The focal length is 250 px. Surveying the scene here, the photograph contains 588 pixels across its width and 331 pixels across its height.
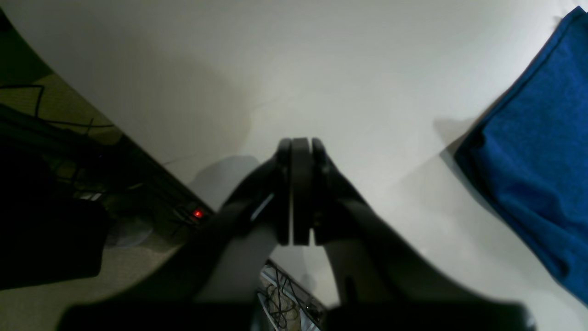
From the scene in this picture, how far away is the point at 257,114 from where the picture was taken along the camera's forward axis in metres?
0.162

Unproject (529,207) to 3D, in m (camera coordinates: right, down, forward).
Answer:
(0.166, 0.028, 0.177)

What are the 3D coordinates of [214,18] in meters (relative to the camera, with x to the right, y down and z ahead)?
(-0.058, -0.103, 0.171)

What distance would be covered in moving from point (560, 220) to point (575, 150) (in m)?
0.062

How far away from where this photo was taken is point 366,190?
0.534 feet

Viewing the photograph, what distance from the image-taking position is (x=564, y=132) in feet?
0.641

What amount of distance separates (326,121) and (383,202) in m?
0.065

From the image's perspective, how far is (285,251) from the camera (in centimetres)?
14.8

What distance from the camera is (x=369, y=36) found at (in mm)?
184

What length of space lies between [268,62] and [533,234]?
0.220 m

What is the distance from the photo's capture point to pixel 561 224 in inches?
7.06

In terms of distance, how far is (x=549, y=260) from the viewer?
17.2 cm

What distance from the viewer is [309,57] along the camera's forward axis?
0.572ft

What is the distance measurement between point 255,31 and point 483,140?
0.180m

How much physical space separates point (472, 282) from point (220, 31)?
0.238 metres

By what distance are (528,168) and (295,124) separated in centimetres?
17.7

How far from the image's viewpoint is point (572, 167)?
0.191 m

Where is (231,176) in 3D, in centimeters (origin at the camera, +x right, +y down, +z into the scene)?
(-4.1, 0.5, 15.2)
